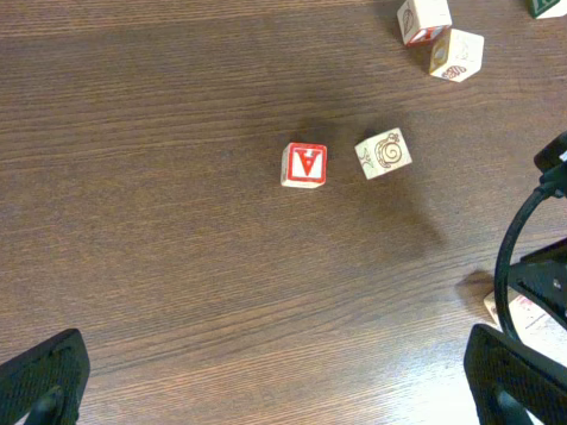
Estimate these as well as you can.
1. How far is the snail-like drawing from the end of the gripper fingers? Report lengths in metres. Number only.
0.239
